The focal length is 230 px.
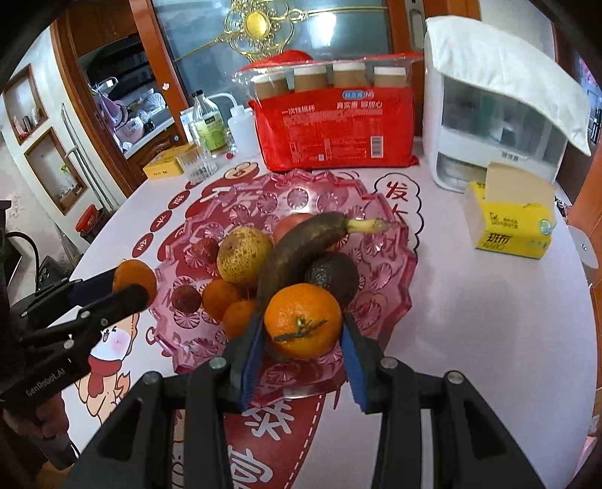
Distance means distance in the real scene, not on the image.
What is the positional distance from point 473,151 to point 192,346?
0.417 m

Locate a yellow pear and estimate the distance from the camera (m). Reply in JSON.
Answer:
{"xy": [243, 256], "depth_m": 0.234}

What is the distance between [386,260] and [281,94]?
12.44 inches

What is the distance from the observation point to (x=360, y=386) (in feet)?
0.239

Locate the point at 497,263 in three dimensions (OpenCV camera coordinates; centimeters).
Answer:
(26.6, 0.5, 22.8)

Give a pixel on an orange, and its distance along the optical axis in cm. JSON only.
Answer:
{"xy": [134, 277], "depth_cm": 12.9}

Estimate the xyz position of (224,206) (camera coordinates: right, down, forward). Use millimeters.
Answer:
(-106, -73, 298)

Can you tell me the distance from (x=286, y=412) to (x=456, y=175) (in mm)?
406

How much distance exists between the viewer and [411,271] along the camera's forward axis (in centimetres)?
17.6

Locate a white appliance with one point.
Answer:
(489, 113)

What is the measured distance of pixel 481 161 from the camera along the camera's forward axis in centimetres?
23.3

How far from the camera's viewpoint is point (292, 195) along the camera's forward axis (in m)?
0.301

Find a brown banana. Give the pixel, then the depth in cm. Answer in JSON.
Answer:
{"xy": [301, 248], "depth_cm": 18.8}

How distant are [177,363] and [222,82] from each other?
66.7 centimetres

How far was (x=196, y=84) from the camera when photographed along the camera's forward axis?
1.586 ft

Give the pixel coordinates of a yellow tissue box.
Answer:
[508, 230]

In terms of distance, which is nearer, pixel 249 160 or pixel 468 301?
pixel 468 301

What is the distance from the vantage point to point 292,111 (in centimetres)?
32.0

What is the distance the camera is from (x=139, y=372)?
0.748ft

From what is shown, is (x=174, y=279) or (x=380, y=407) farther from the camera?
(x=174, y=279)

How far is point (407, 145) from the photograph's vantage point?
342 millimetres

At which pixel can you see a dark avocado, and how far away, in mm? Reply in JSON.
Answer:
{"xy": [333, 273], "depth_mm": 191}

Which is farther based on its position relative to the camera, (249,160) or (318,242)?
(249,160)
